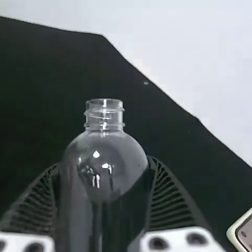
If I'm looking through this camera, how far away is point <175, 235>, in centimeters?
7.7 centimeters from the camera.
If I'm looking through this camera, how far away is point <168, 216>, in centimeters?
8.9 centimeters from the camera.
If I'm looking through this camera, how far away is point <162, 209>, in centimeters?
9.2 centimeters from the camera.
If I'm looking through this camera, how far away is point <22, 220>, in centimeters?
8.4 centimeters from the camera.
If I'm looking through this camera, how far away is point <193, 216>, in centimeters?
8.7 centimeters from the camera.
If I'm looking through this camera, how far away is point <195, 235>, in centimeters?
7.9 centimeters from the camera.
